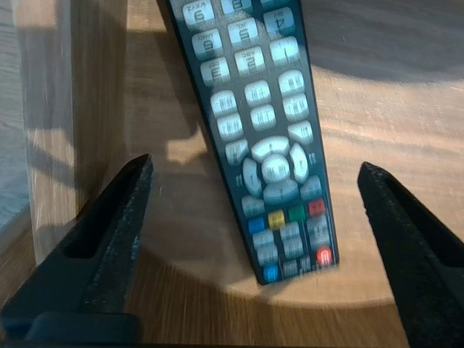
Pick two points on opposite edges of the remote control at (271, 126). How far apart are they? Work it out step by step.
Real span ≈ 5.0 cm
Opposite edges: (212, 143), (317, 114)
Span in the image = sqrt((317 - 212)^2 + (143 - 114)^2) = 109 px
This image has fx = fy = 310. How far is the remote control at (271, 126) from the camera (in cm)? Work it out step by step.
Depth = focal length * real span / span in the image = 310 * 5.0 / 109 = 14.2 cm
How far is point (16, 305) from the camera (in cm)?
6.1
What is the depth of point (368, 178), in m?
0.113
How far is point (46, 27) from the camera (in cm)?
7.6
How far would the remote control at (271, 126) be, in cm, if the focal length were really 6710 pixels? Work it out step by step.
Depth = focal length * real span / span in the image = 6710 * 5.0 / 109 = 307.8 cm
